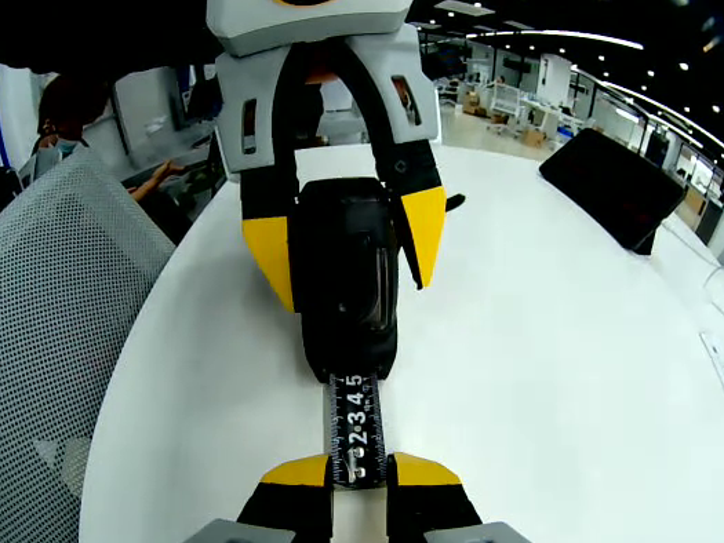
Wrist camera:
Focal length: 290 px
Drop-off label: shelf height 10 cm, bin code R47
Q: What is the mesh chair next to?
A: The mesh chair is next to the white table.
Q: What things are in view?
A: Two grippers, a tape measure, a white table, a mesh chair, a black object, people
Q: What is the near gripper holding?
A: It is holding the end of a black numbered tape.
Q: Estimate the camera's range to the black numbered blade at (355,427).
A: Roughly 0.115 metres.
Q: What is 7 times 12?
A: 7 times 12 is 84.
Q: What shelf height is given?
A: 10 cm
